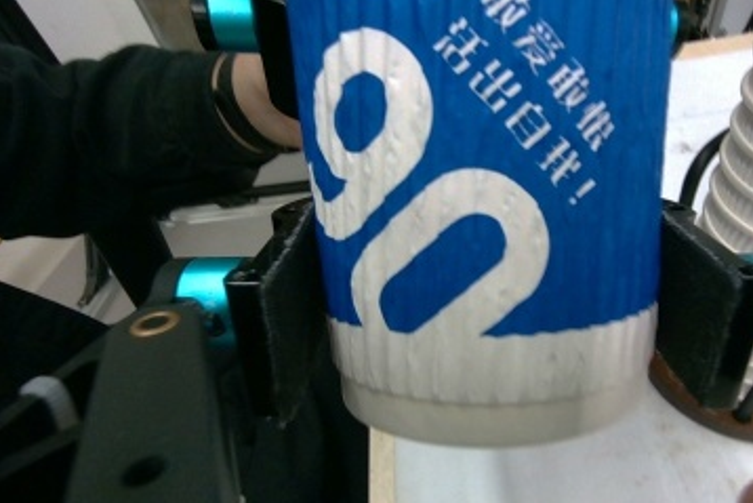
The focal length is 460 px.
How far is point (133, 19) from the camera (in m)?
2.214
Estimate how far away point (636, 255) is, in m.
0.076
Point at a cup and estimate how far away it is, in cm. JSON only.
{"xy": [482, 99], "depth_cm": 6.4}
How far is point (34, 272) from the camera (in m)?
1.408
